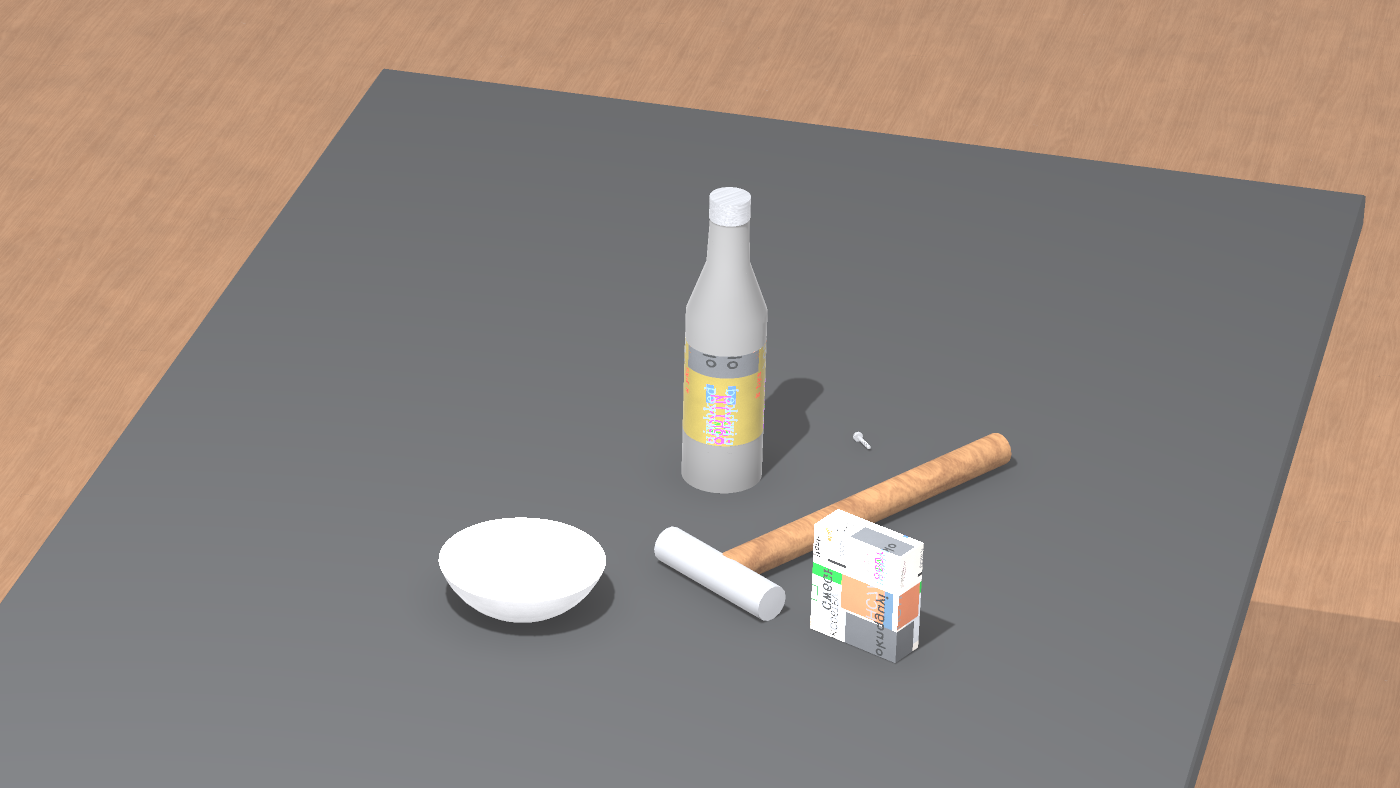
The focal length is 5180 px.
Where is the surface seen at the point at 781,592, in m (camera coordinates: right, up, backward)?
(0.058, -0.141, -3.680)

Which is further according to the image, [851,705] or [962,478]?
[962,478]

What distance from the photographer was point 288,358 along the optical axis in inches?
157.80

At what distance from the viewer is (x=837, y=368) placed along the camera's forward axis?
13.177 feet

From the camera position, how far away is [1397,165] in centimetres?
631.5

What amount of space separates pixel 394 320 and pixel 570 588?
441 mm

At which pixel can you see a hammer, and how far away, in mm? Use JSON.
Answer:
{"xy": [798, 535], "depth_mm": 3745}

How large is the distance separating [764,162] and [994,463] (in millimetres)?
551

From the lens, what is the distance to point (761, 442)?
3.845m

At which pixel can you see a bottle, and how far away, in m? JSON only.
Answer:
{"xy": [725, 357], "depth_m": 3.786}

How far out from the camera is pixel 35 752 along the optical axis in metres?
3.507

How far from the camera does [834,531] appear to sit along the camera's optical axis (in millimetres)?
3624

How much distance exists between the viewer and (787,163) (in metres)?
4.331

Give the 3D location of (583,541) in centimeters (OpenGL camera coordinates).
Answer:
(-8.3, -10.6, -371.1)

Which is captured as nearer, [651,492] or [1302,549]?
[651,492]

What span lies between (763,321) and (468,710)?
407mm

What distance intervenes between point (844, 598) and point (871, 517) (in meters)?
0.158

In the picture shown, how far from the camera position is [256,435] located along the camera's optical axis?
3.900m

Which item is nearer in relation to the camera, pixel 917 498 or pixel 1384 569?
pixel 917 498
